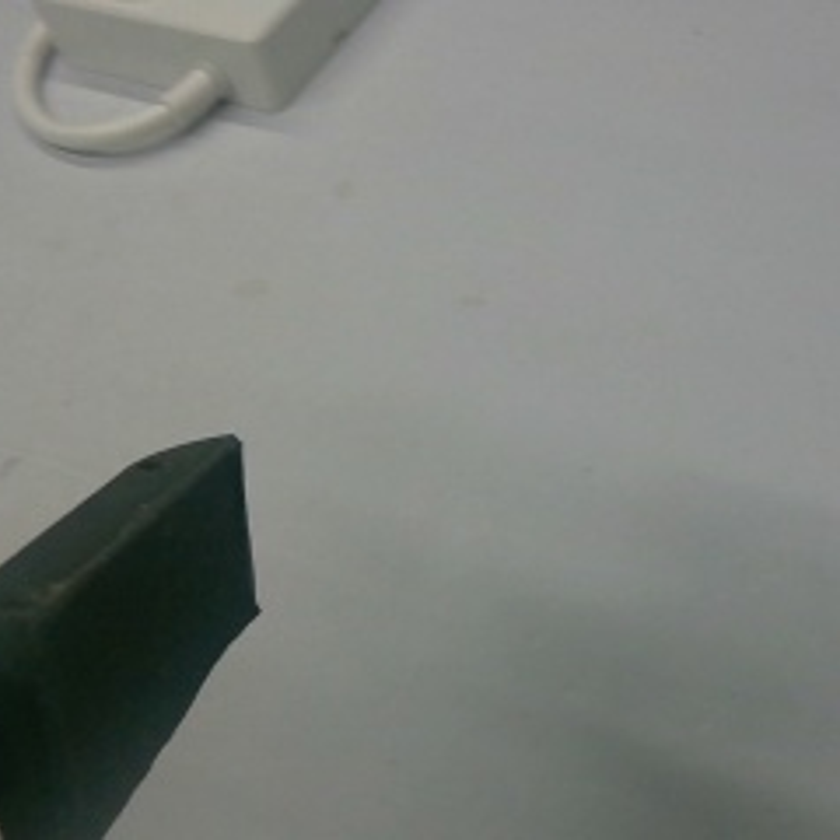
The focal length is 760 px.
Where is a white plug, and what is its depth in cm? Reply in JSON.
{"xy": [236, 50], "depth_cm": 22.6}
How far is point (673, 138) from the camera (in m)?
0.231
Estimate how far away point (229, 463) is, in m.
0.086
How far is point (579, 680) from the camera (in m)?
0.145
